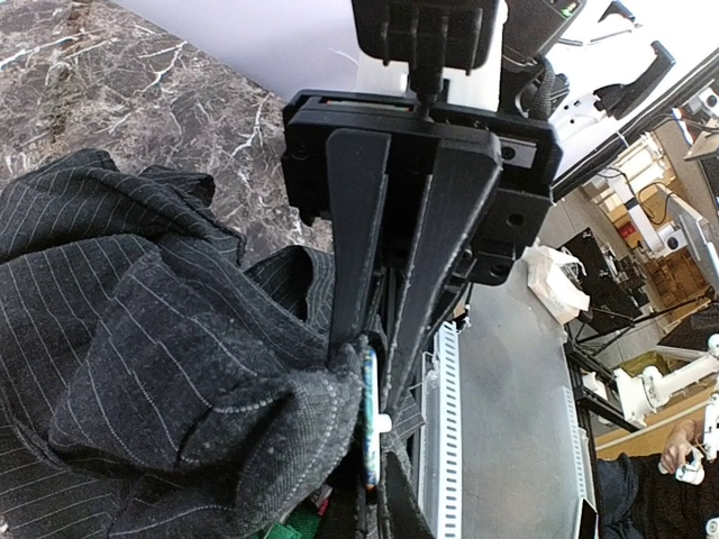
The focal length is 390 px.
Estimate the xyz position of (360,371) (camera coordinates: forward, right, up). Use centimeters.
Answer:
(9.0, 0.2, -2.5)

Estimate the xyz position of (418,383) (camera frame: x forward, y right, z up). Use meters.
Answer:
(0.441, 0.077, -0.137)

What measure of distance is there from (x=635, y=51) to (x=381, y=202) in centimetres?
35.3

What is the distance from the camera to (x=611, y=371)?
0.859 metres

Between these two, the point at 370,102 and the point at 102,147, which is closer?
the point at 370,102

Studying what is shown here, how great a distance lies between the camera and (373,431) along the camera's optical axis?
80 millimetres

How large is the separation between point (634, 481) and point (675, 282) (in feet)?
15.508

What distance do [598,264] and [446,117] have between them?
12.448 feet

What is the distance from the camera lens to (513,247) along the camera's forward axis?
0.149 metres

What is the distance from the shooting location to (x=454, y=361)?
1.651 feet

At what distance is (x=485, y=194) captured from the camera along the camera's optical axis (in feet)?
0.338

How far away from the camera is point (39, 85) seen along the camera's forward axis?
0.308 metres

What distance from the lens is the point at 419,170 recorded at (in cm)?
12.3

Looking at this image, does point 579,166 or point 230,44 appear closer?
point 230,44

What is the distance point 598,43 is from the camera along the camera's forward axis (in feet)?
0.809

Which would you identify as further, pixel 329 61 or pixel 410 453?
pixel 329 61

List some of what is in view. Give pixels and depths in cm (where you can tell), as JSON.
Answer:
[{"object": "thin blue-green disc", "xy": [369, 432], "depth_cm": 8.0}, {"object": "garment", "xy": [146, 337]}]

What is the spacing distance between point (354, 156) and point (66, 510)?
260 millimetres
